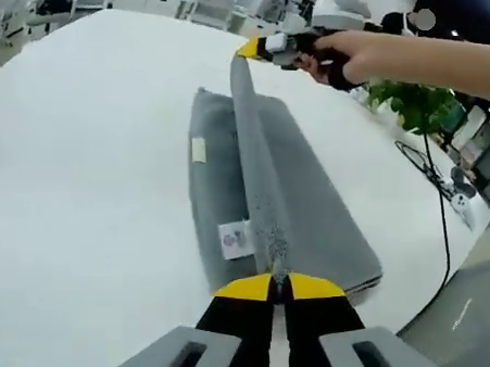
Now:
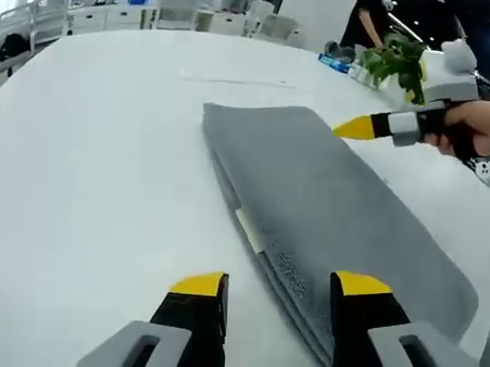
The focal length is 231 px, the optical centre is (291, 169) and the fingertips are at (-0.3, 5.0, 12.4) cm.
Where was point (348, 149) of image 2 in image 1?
[303, 139]
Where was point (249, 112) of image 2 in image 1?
[230, 98]
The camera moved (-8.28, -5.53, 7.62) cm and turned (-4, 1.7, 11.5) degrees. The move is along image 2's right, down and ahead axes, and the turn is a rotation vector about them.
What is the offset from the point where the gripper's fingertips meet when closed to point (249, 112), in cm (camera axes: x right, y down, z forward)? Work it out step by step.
In image 1: (230, 98)
Lens distortion: too large to triangulate
Estimated depth ≈ 31.9 cm
Right of the camera ≈ -6.1 cm
Down from the camera ≈ -8.1 cm
From the fingertips = (right, down, depth) - fingertips = (-6.1, -8.1, 31.9) - (-0.3, 5.0, 12.4) = (-5.8, -13.1, 19.5) cm
If I closed now, would that point be between the fingertips? no
